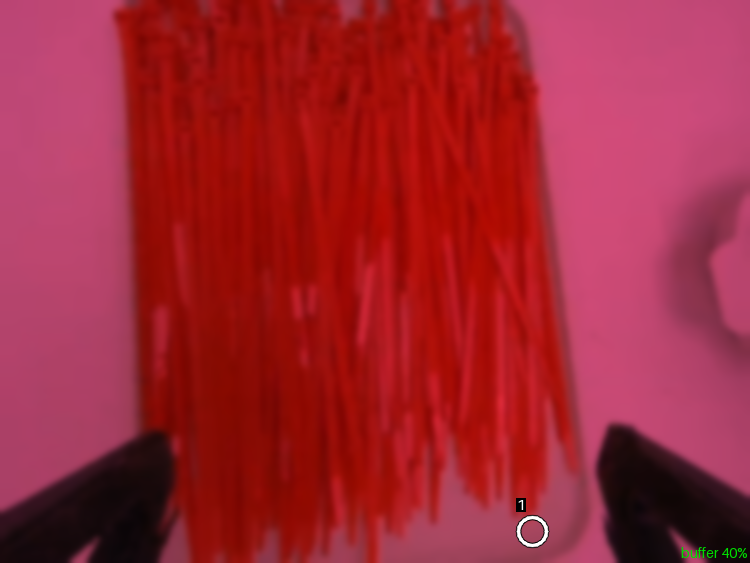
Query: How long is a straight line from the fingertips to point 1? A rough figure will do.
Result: Roughly 0.24 m
